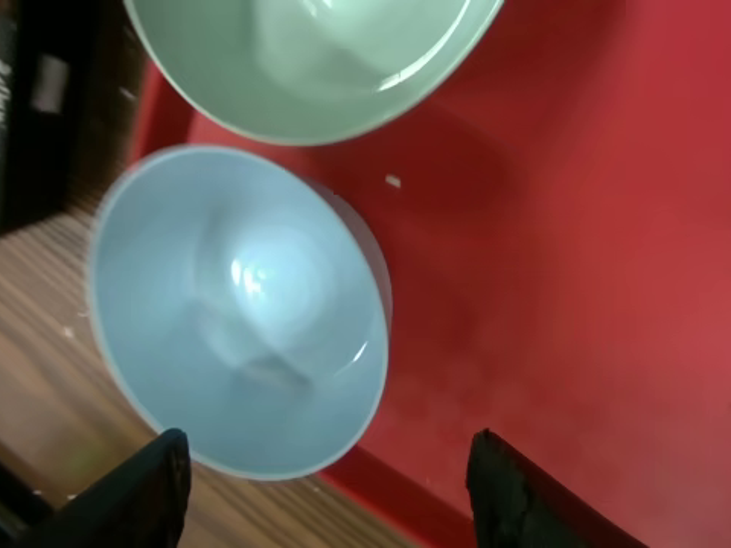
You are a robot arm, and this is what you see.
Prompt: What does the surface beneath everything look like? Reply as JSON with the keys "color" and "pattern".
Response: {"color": "brown", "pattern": "wood grain"}

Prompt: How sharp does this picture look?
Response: Slightly soft and blurry

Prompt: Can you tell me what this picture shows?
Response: A light blue bowl and a pale green bowl sit at a red tray on a wood-grain surface, with two dark gripper fingers at the bottom of the view.

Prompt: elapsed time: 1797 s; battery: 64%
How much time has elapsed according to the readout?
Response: The elapsed time is 1797 s.

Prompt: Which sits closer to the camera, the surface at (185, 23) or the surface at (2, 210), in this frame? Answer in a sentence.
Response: Weighing the surface at (185, 23) against the surface at (2, 210) for camera distance, the nearer is the surface at (185, 23).

